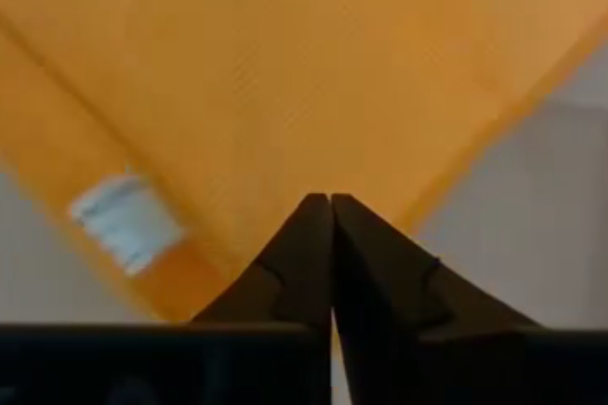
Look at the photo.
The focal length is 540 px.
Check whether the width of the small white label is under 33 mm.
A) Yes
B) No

A

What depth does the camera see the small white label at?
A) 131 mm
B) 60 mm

A

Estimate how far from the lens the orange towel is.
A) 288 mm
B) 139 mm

B

